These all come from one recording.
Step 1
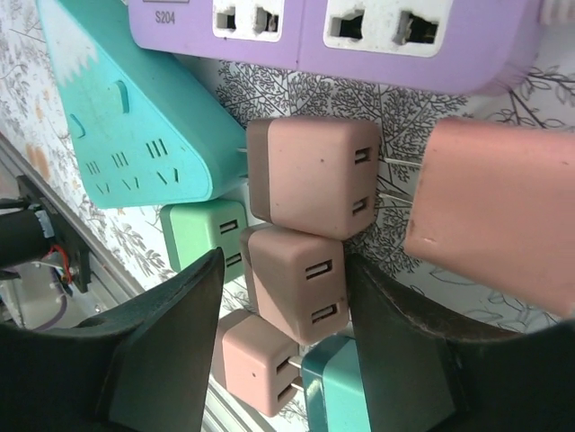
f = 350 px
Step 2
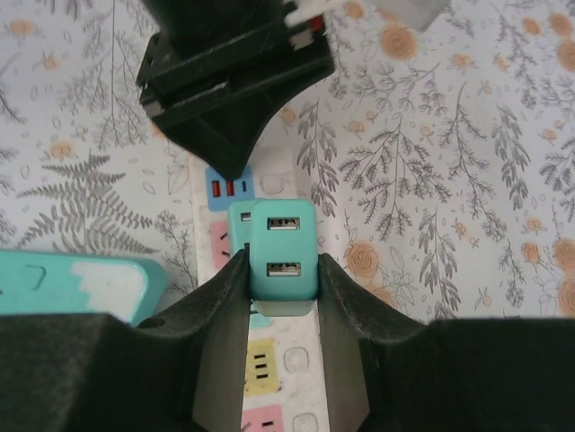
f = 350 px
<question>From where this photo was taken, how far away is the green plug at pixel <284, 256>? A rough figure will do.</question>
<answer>roughly 5 inches</answer>
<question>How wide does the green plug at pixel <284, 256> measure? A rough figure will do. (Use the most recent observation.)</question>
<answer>roughly 1 inch</answer>
